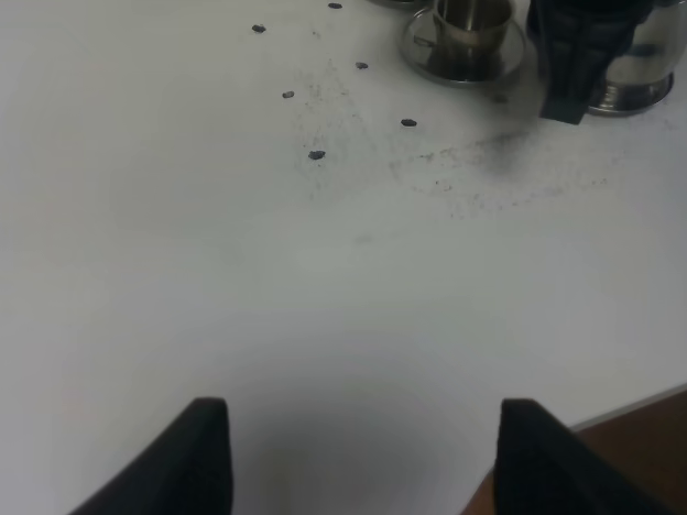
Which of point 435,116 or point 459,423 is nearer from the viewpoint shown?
point 459,423

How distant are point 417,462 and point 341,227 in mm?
149

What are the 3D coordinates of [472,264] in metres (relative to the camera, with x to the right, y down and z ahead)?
(0.076, 0.004, 0.395)

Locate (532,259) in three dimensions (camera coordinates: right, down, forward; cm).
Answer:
(11.1, 0.1, 39.6)

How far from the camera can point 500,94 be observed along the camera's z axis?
1.545 ft

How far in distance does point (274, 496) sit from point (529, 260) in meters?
0.195

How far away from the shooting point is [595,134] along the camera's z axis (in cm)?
44.8

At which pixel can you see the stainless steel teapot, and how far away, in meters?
(643,52), 0.441 meters

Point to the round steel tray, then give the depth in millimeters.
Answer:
(635,98), 462 millimeters

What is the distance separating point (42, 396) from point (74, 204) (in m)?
0.129

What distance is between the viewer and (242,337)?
0.372 metres

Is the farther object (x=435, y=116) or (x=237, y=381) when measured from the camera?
(x=435, y=116)

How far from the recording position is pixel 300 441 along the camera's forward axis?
1.115 ft

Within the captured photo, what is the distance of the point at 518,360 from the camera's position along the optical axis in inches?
14.23

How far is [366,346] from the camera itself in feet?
1.208

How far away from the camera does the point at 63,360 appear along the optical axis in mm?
366

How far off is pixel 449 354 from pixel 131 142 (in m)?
0.257

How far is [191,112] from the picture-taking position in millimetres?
469
